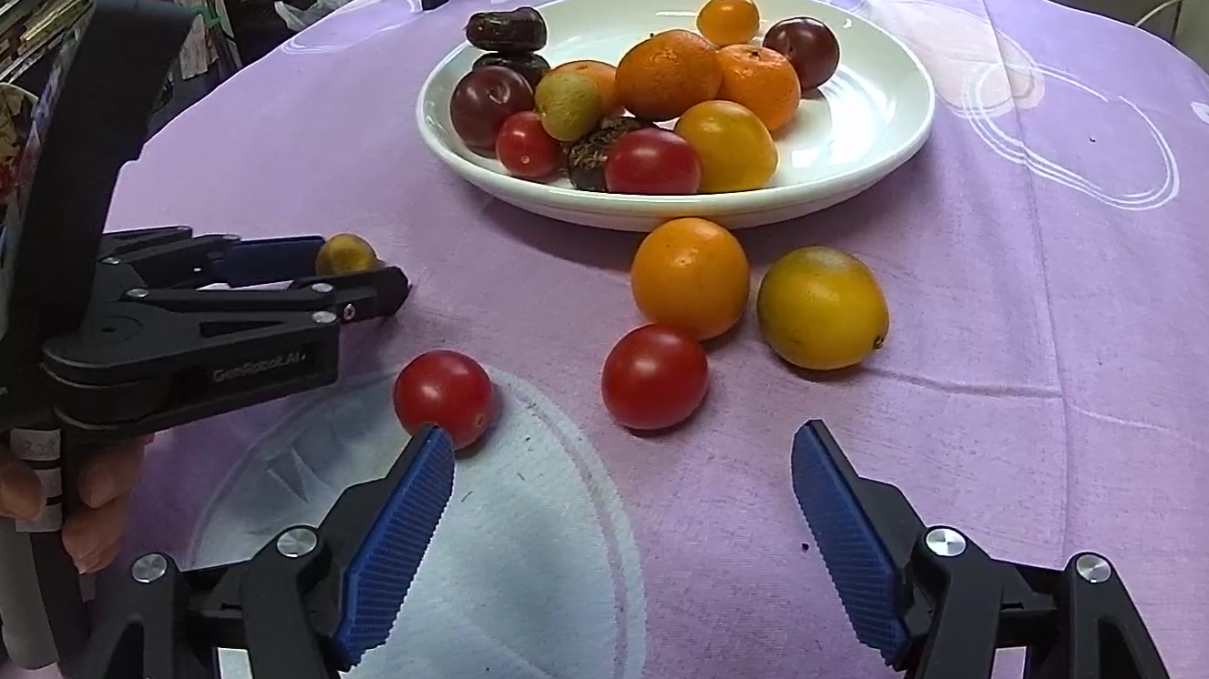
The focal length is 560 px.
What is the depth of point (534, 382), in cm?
17.5
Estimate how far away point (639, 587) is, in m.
0.129
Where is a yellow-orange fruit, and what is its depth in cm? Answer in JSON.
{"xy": [819, 307], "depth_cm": 15.2}
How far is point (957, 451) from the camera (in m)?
0.140
